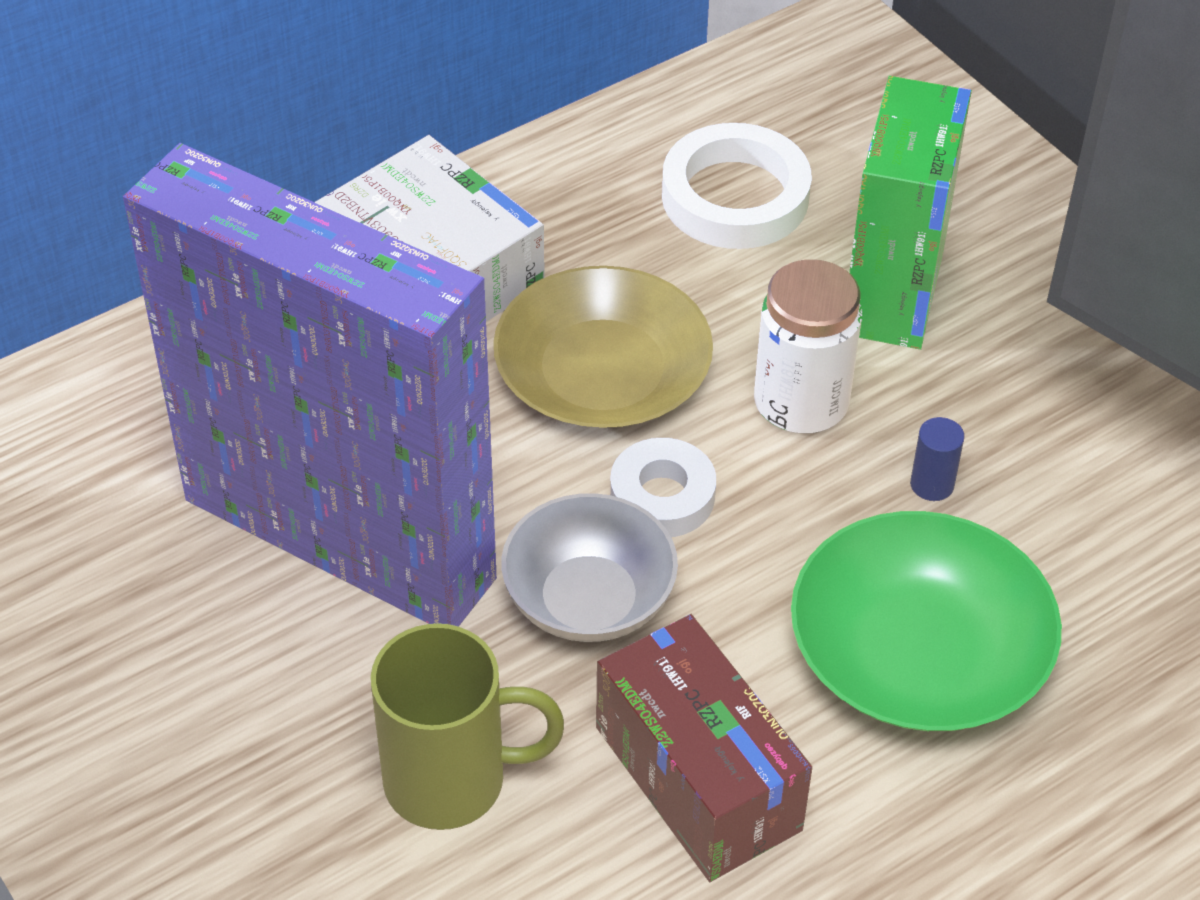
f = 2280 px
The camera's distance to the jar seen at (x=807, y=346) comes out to 4.8 ft.
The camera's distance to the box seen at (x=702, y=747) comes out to 4.3 ft.
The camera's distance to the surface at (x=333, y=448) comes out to 4.5 ft.
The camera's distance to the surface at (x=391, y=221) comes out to 5.2 ft.
